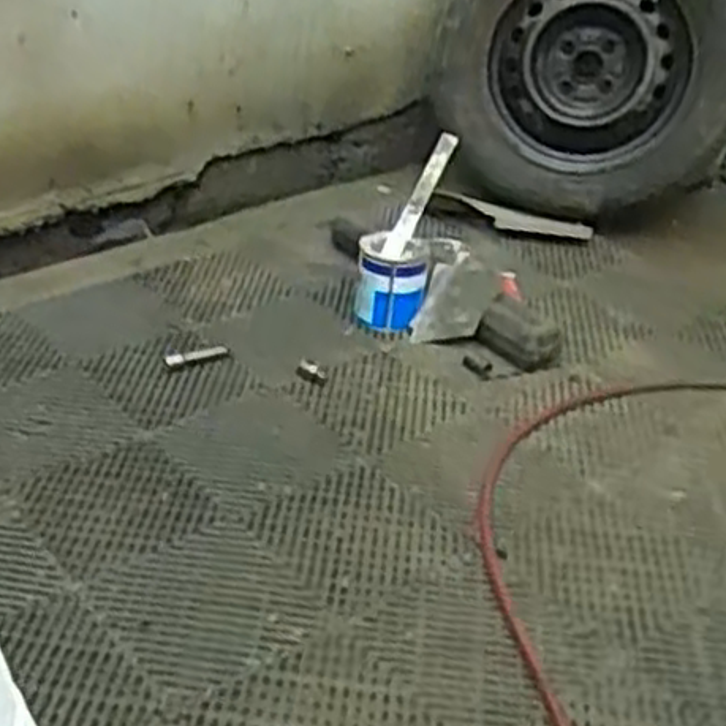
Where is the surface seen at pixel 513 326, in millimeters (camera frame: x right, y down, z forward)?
(215, -52, 1563)

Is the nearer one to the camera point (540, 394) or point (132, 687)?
point (132, 687)

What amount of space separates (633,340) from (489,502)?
0.49m

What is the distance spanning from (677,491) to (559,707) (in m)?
0.41

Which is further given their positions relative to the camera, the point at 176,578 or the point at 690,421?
the point at 690,421

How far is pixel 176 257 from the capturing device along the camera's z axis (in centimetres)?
176.8

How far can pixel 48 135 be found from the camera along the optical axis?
184.9 cm

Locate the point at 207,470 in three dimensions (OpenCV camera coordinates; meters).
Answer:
(-0.190, 0.132, 1.312)

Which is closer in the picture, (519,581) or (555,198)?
(519,581)

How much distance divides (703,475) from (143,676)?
747 millimetres

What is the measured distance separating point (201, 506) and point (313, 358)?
0.35 meters

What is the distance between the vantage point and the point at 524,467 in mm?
1366

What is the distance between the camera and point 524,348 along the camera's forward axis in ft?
5.09

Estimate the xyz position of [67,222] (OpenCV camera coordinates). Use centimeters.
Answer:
(-54.4, -25.9, 195.0)

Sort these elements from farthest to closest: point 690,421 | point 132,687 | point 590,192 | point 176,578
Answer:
point 590,192 → point 690,421 → point 176,578 → point 132,687

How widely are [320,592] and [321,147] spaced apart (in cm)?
137.6

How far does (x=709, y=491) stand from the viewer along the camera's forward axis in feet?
4.44

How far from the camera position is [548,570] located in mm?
1219

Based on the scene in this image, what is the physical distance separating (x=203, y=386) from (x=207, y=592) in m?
0.38

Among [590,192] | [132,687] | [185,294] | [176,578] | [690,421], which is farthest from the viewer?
[590,192]

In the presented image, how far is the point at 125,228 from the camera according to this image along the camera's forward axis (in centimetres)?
203.4

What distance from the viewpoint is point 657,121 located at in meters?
1.92

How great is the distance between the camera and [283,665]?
107.0 cm
